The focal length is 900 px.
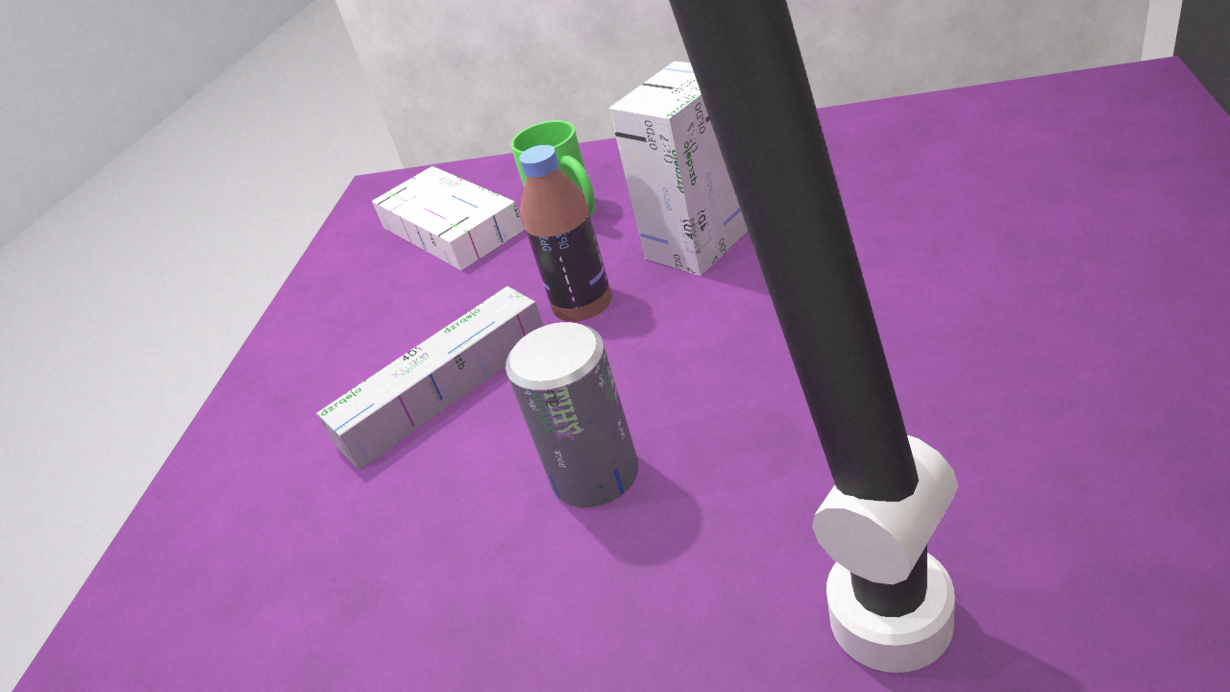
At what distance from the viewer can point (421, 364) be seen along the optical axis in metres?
0.747

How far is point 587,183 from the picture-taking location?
883 mm

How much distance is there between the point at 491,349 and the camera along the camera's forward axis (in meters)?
0.769

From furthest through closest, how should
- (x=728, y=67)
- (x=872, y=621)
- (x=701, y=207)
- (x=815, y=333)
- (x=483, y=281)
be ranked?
(x=483, y=281) → (x=701, y=207) → (x=872, y=621) → (x=815, y=333) → (x=728, y=67)

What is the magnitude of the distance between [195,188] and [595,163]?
244.7 cm

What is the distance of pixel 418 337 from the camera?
849mm

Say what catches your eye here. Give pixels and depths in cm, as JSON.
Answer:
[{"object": "bottle", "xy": [562, 238], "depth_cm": 75.9}, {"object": "box", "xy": [429, 378], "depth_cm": 73.7}]

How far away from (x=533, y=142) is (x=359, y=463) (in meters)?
0.396

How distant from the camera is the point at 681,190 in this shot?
0.770m

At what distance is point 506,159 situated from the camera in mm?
1099

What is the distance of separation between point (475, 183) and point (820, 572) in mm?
675

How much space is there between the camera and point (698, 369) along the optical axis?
729mm

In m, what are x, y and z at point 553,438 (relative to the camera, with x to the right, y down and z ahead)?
(-0.041, 0.061, 0.595)

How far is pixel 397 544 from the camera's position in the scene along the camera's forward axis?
65.5 cm

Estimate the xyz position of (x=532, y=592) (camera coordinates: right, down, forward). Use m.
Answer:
(-0.054, 0.162, 0.595)

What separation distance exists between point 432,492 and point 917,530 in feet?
1.253

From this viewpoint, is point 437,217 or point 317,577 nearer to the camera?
point 317,577

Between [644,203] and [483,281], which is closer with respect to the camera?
[644,203]
